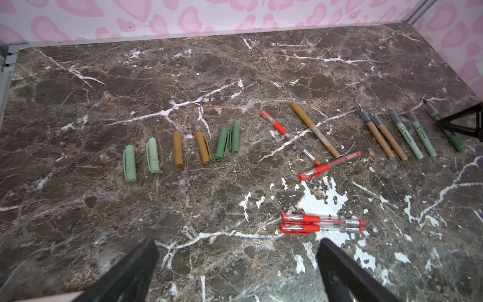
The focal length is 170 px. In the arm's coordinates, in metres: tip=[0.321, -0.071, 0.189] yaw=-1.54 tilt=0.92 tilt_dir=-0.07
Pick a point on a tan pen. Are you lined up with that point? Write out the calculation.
Tan pen: at (297, 109)
Going straight down, the gripper lands at: (219, 240)
Error right in the image ≈ 0.156 m
Error up in the image ≈ 0.235 m
Image right, in the arm's axes = (cos(yaw), sin(yaw)) = (cos(-1.54), sin(-1.54)) = (0.031, -1.000)
Image up, in the arm's axes = (-sin(yaw), cos(yaw)) = (1.000, 0.031)
Move = error right × image right + error up × image up = 0.156 × (0.031, -1.000) + 0.235 × (1.000, 0.031) = (0.240, -0.149) m
Target = tip + move = (0.321, -0.071) + (0.240, -0.149) = (0.561, -0.220) m
Distance to move = √(0.240² + (-0.149)²) = 0.282 m
Lined up (within 0.02 m)? 0.282 ≥ 0.02, so no
